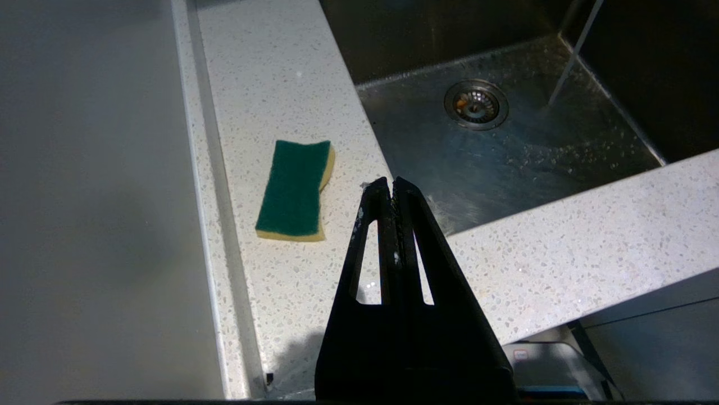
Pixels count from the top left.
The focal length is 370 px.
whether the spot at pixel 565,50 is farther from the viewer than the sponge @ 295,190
yes

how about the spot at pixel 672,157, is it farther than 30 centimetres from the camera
yes

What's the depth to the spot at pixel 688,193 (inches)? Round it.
13 inches

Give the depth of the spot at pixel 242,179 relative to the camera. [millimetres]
383 millimetres

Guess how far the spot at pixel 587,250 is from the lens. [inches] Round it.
12 inches

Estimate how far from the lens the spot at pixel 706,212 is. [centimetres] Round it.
33 centimetres

